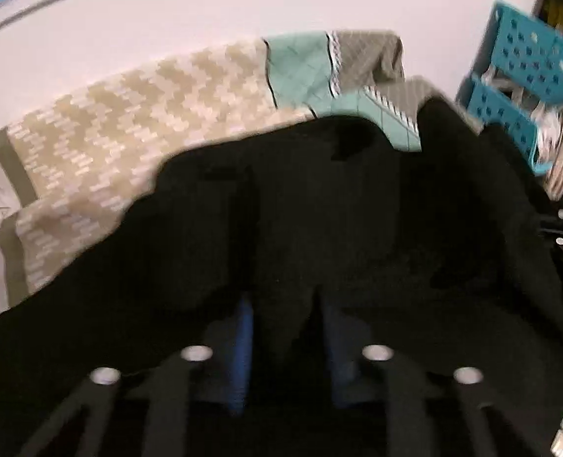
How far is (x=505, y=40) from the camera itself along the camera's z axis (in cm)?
44.5

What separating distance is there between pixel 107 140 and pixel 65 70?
7.8 centimetres

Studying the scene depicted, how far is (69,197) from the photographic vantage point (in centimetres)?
19.1

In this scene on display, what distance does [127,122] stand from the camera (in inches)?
9.29

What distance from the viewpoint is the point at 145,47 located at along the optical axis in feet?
0.702

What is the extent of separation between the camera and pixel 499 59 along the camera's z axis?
48.8 cm

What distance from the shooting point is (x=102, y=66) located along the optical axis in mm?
203

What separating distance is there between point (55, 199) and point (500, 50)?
2.691 feet

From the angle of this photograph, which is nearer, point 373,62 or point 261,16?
point 261,16

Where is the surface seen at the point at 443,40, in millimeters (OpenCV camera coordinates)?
(289, -334, 413)

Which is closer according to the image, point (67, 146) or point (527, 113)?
point (67, 146)

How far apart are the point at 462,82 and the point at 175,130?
0.633 meters

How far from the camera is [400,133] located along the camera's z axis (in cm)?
29.7

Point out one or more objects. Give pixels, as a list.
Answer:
- black garment (333, 226)

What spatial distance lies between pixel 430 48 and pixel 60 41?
0.528m

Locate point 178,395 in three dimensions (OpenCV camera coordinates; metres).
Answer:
(-0.025, 0.040, 0.062)

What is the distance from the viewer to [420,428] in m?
0.051

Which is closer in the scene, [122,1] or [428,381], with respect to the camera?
[428,381]
